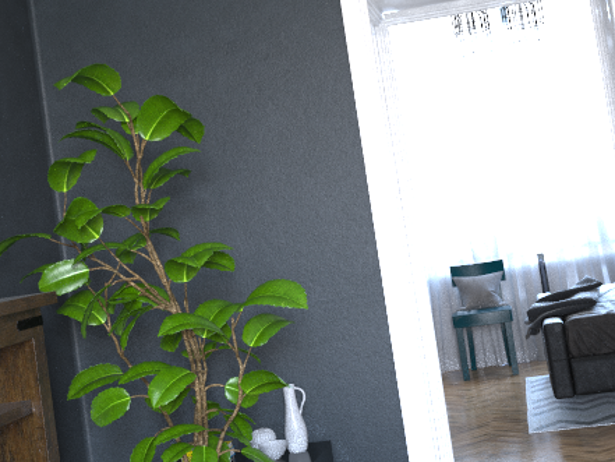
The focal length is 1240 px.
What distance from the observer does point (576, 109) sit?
30.8 ft

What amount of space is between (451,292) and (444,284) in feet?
0.31

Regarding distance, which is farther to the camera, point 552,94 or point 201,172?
point 552,94

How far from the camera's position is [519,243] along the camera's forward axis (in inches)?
373

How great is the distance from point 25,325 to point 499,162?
6257 mm

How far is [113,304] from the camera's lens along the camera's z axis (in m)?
4.31

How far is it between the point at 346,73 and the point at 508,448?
2330mm

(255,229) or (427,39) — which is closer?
(255,229)

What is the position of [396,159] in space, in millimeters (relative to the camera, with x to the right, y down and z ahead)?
(432, -346, 5998)

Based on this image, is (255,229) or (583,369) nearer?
(255,229)

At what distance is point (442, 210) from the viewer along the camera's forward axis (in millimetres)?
9575

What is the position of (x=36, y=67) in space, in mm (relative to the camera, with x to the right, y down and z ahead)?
(-1182, -712, 5332)

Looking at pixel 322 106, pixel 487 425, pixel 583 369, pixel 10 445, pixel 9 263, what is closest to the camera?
pixel 10 445

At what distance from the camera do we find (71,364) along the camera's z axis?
17.4ft

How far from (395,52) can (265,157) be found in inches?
182

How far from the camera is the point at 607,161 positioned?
934 cm

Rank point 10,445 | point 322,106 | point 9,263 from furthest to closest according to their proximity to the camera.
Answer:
point 322,106
point 9,263
point 10,445

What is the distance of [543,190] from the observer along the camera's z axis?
9.47m

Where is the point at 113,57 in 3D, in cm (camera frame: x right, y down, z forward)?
(-84, -75, 528)

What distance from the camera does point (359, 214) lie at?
5.13 m

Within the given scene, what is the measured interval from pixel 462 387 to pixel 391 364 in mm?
3709

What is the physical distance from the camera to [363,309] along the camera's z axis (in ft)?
16.9

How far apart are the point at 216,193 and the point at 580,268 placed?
4860mm
